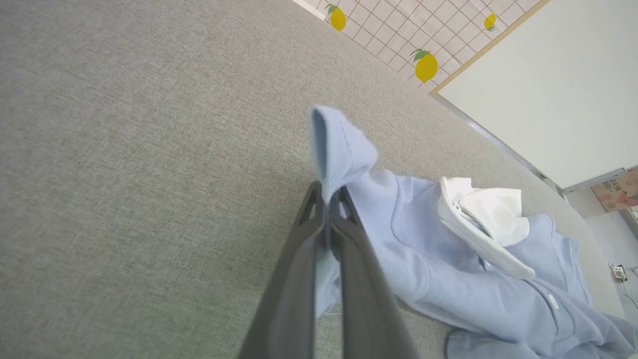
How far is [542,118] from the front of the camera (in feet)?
3.514

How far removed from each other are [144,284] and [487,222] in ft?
0.937

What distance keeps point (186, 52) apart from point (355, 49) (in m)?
0.230

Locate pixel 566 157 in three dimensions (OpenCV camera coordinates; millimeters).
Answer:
(1284, -62, 1199)

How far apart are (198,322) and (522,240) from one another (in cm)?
31.7

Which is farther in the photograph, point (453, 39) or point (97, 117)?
point (453, 39)

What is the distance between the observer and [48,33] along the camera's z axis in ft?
0.488

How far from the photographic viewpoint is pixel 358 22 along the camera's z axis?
773mm

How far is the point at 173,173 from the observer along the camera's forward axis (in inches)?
5.81

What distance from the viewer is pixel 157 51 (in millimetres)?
178

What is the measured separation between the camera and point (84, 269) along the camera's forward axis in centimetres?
11.3

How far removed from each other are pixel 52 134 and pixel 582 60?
139.1 centimetres

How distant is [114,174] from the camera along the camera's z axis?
13.3cm

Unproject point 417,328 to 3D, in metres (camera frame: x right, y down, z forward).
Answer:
(0.075, 0.119, 0.178)

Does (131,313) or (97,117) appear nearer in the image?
(131,313)

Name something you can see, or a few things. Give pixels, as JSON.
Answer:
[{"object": "garment", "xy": [448, 284]}]

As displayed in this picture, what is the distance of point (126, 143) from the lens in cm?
14.2

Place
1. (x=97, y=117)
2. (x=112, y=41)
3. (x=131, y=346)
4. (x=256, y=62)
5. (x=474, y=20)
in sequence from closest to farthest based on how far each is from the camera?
1. (x=131, y=346)
2. (x=97, y=117)
3. (x=112, y=41)
4. (x=256, y=62)
5. (x=474, y=20)
